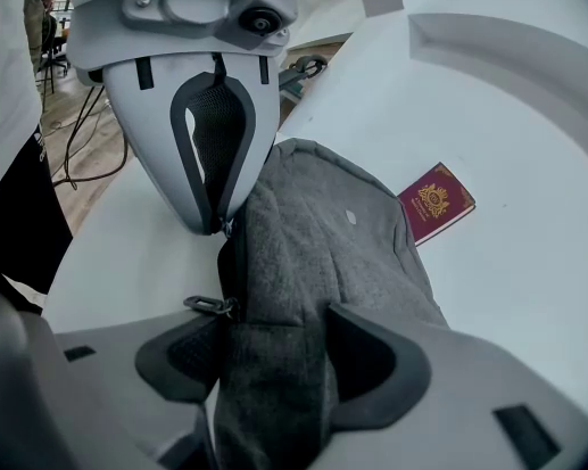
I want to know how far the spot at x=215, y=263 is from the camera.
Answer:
Roughly 124 mm from the viewpoint.
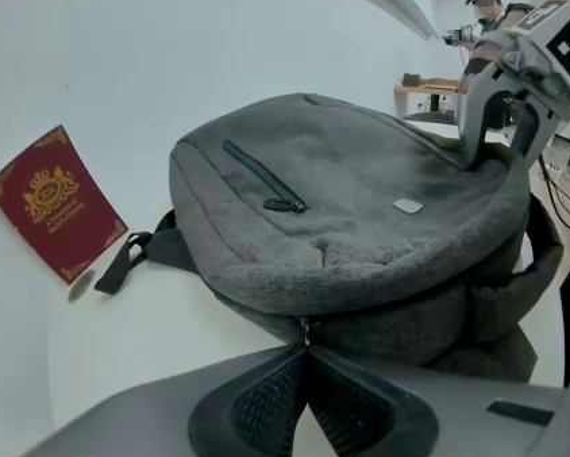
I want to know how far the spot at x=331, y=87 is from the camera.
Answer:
Roughly 773 mm from the viewpoint.
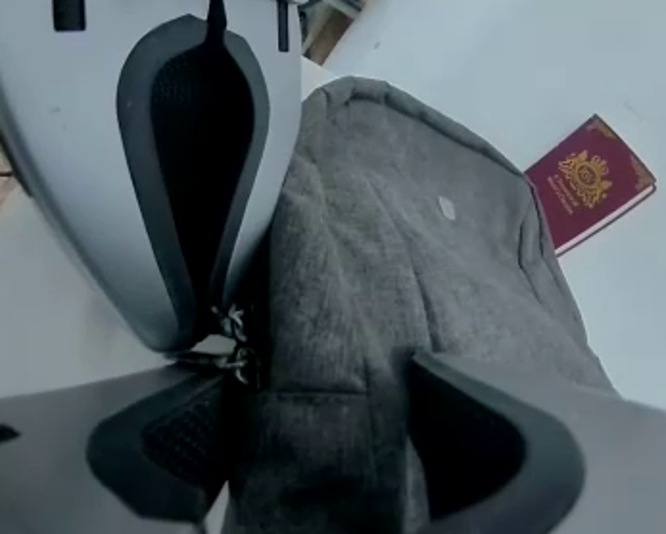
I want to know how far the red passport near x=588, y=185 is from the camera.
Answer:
Roughly 350 mm from the viewpoint.
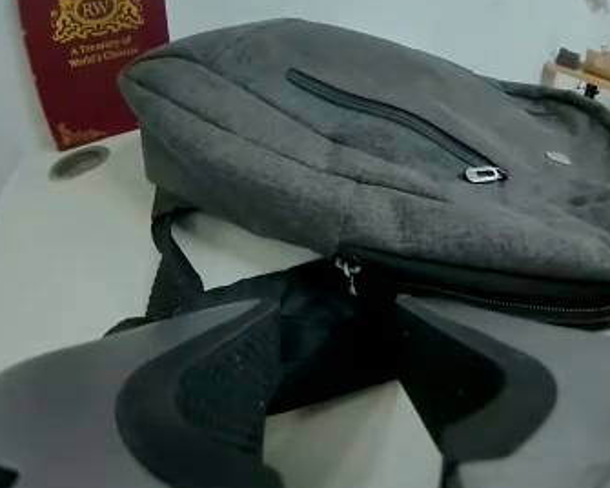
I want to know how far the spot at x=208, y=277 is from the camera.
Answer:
Roughly 151 mm from the viewpoint.
